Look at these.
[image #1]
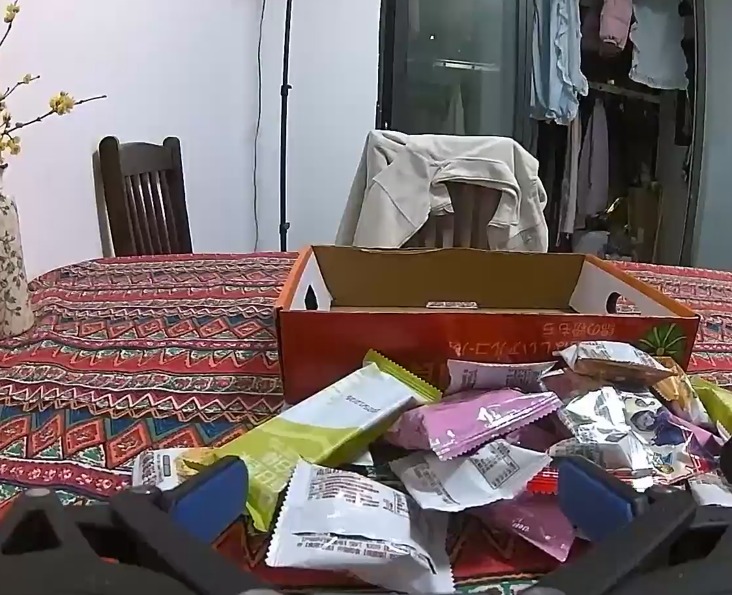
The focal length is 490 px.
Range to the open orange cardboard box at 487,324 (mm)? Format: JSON {"estimate_mm": 314}
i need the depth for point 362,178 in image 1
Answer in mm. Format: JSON {"estimate_mm": 1323}
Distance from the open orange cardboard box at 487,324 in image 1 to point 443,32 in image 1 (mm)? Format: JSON {"estimate_mm": 2091}
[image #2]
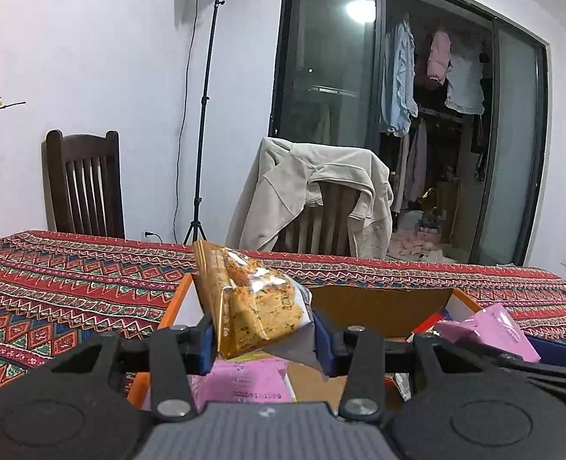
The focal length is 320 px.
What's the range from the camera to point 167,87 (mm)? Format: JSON {"estimate_mm": 1423}
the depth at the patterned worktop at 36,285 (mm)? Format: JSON {"estimate_mm": 358}
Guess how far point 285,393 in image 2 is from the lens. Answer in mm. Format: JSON {"estimate_mm": 182}
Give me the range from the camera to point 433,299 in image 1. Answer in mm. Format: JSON {"estimate_mm": 542}
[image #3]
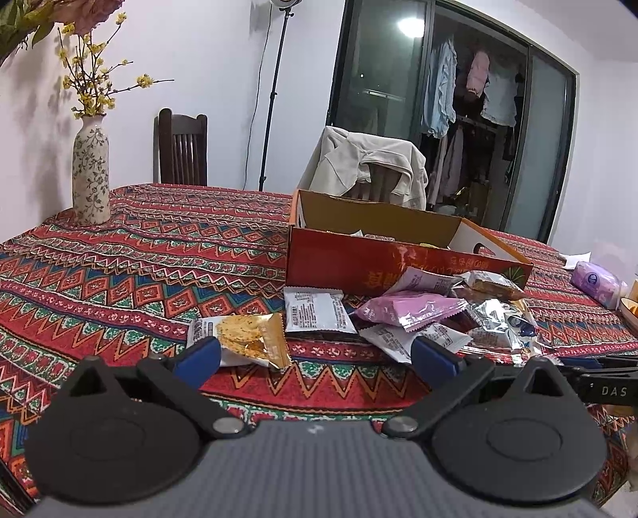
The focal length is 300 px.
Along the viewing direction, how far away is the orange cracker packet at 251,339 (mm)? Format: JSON {"estimate_mm": 217}
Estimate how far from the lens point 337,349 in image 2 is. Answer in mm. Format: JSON {"estimate_mm": 102}
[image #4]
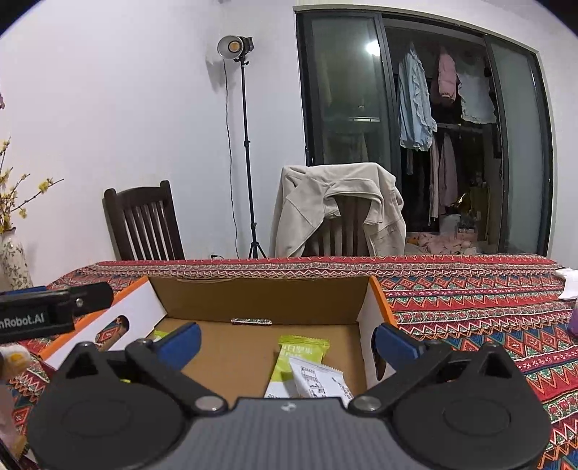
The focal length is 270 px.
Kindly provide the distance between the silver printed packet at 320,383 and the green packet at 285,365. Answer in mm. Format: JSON {"estimate_mm": 46}
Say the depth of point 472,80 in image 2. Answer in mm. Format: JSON {"estimate_mm": 2447}
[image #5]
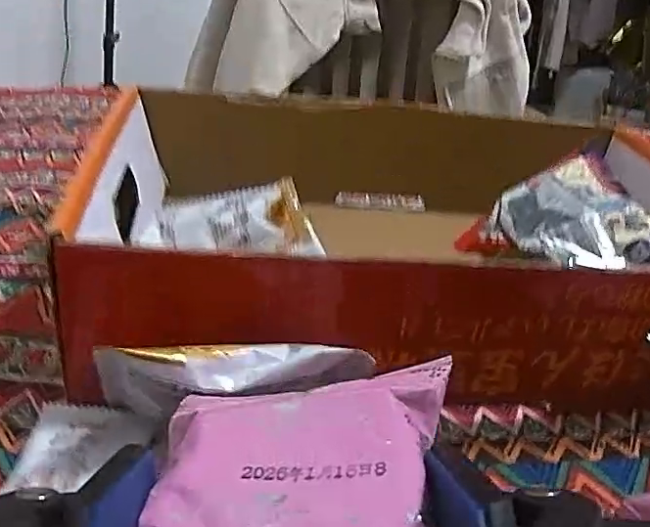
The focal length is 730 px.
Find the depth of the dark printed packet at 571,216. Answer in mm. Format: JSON {"estimate_mm": 319}
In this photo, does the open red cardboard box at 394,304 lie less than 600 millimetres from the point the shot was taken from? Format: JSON {"estimate": true}
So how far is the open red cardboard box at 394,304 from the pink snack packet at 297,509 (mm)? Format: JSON {"estimate_mm": 128}
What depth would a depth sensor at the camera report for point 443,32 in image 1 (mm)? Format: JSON {"estimate_mm": 1979}
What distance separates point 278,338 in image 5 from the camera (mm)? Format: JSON {"estimate_mm": 249}
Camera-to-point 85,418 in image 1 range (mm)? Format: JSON {"estimate_mm": 298}
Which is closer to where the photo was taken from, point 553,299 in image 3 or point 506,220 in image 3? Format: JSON {"estimate": "point 553,299 in image 3"}
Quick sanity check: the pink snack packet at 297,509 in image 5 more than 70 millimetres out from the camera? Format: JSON {"estimate": true}
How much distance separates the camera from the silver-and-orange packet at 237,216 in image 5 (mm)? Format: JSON {"estimate_mm": 304}
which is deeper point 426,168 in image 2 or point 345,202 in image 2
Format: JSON {"estimate": "point 426,168 in image 2"}
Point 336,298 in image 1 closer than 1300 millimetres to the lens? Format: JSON {"estimate": true}
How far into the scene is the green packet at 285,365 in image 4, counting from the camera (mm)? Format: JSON {"estimate_mm": 241}
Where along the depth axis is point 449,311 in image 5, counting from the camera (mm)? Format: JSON {"estimate_mm": 251}
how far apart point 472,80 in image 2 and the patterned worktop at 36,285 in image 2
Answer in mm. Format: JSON {"estimate_mm": 3386}
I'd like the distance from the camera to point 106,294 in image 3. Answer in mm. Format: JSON {"estimate_mm": 247}
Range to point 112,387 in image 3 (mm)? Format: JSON {"estimate_mm": 65}
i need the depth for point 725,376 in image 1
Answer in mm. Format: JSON {"estimate_mm": 371}
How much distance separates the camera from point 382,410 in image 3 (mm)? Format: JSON {"estimate_mm": 184}
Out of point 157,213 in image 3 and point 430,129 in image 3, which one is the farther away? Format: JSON {"estimate": "point 430,129 in image 3"}
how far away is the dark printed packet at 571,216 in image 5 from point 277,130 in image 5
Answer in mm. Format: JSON {"estimate_mm": 198}
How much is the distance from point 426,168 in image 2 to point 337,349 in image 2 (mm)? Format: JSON {"estimate_mm": 3778}
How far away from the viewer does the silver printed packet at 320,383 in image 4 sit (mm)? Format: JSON {"estimate_mm": 206}
